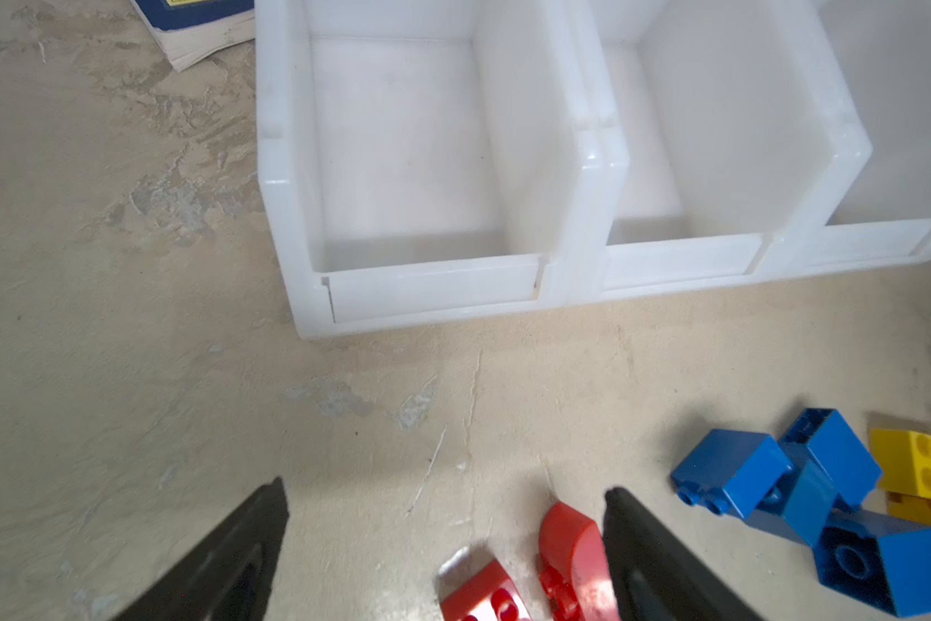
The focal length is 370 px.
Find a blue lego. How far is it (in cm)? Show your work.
Position in the image: (728, 472)
Opposite edges: (701, 503), (766, 435)
Apparent size = √((766 - 701)² + (503 - 435)²) = 94 px
Actual size ≈ 4.4 cm
Distance from the camera = focal length · actual size / apparent size = 370 · 4.4 / 94 = 17.3 cm
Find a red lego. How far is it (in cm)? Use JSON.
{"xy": [572, 563], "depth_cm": 15.1}
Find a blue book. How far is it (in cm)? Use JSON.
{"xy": [195, 9], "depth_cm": 19.1}
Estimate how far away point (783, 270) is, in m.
0.194
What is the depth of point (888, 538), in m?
0.177
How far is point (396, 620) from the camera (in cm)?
16.1
